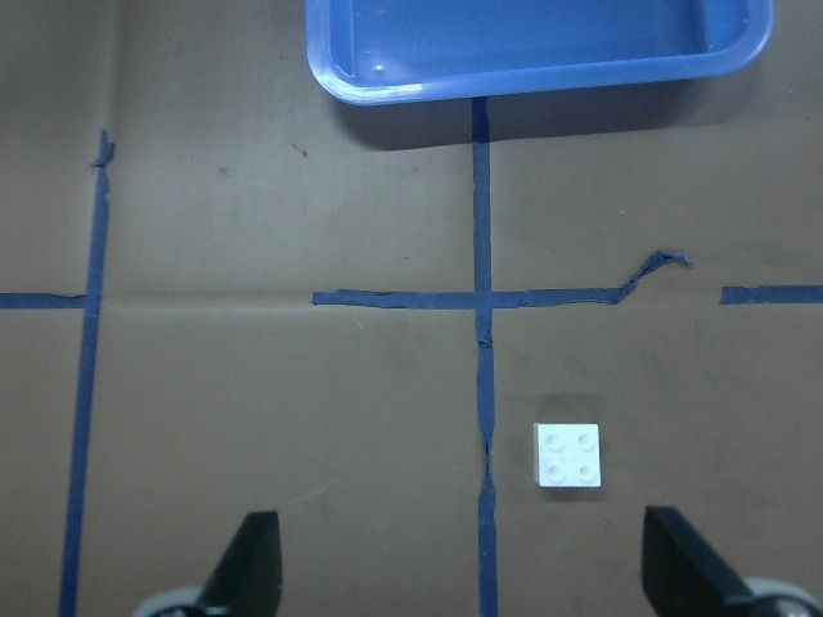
I'd like to know the width of the block.

1.3 inches

What is the distance between the camera and the block?

12.5 inches

